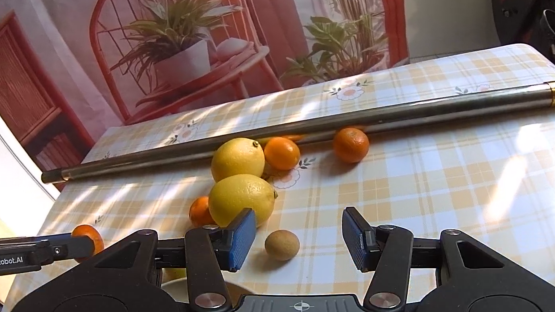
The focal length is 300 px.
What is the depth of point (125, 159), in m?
0.42
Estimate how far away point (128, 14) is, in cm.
54.9
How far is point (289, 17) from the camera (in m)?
0.75
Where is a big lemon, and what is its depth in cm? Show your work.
Pixel: (235, 193)
Endpoints: (209, 201), (275, 199)
Size in the image = √((275 - 209)² + (201 - 199)²) = 66 px
Actual size ≈ 6.1 cm
Depth = focal length × actual size / size in the image = 300 × 6.1 / 66 = 27.7 cm
